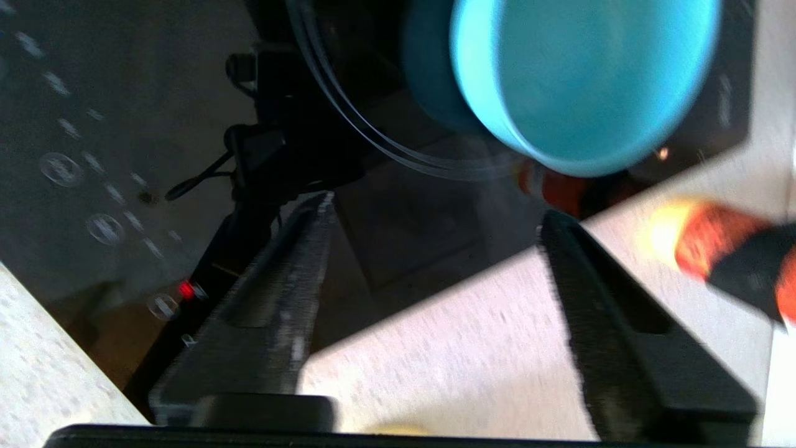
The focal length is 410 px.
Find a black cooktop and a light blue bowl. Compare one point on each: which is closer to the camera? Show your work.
Black cooktop: at (122, 103), depth ≈ 16.9 cm
Light blue bowl: at (581, 70), depth ≈ 21.4 cm
Depths: 16.9 < 21.4
Closer to the camera: black cooktop
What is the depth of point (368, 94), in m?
0.199
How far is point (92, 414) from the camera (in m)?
0.220
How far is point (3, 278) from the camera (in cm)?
18.3
